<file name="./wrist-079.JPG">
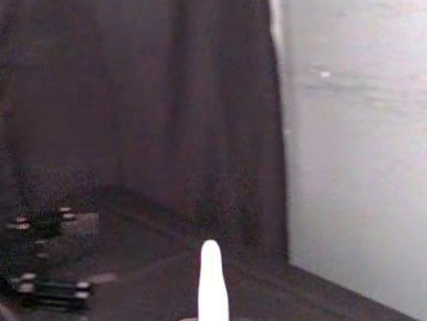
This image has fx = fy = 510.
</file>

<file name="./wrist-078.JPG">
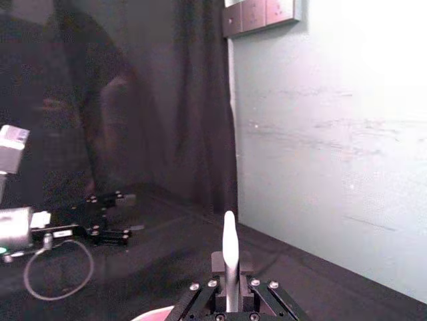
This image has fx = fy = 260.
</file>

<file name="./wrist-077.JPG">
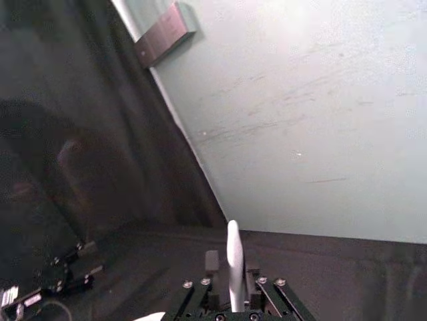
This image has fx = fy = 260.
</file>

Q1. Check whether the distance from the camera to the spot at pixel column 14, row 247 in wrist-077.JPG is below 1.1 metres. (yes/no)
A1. yes

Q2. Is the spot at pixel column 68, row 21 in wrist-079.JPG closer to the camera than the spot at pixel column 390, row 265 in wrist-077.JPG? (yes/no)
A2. no

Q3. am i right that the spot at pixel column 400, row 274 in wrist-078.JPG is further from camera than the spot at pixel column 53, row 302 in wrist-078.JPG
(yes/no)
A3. yes

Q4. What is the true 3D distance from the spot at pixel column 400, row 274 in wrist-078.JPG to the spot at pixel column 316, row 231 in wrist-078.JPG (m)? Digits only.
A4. 0.222

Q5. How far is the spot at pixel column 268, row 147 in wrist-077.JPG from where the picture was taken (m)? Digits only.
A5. 0.801

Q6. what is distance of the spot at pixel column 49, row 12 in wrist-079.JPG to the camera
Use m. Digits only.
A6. 0.806

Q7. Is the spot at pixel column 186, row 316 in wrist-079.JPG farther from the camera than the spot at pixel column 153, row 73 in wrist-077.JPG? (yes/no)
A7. no

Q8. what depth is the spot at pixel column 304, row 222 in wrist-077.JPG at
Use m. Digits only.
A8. 0.845

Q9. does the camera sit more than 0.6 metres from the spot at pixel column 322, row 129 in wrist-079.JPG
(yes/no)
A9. yes

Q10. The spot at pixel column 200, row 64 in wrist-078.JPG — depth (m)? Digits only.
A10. 0.884

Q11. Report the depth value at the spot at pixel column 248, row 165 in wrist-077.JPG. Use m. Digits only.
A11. 0.885

